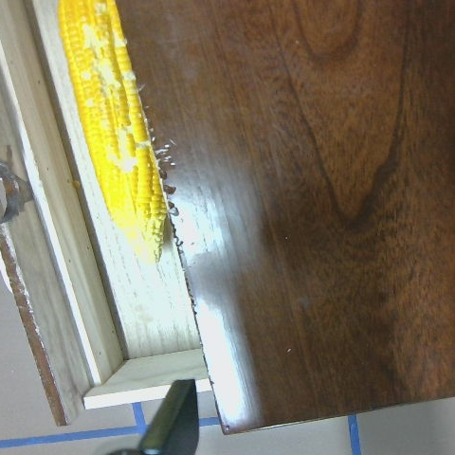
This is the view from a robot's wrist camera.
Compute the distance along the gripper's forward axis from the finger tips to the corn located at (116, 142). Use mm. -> 126 millimetres
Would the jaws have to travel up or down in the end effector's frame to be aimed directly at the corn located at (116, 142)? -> up
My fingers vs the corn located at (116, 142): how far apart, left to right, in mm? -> left: 124 millimetres
